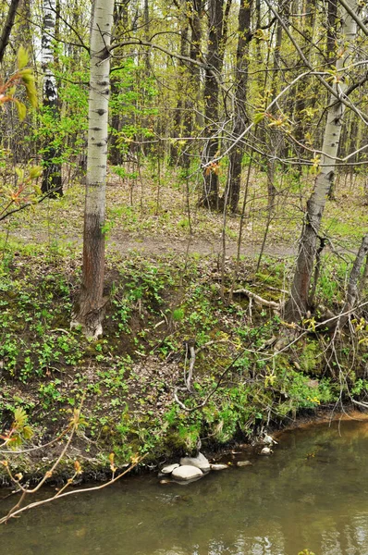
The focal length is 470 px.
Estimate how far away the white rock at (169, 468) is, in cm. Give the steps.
Edges: (160, 471), (179, 465)
Real size: about 25.3 cm
Size in the image = sqrt((179 - 160)^2 + (471 - 465)^2) = 20 px
Distance from the camera = focal length * real size / size in the image = 470 * 25.3 / 20 = 594.5 cm
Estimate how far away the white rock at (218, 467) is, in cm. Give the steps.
Edges: (210, 467), (229, 467)
Real size: about 25.7 cm
Size in the image = 229 - 210 = 19 px
Distance from the camera = focal length * real size / size in the image = 470 * 25.7 / 19 = 635.7 cm
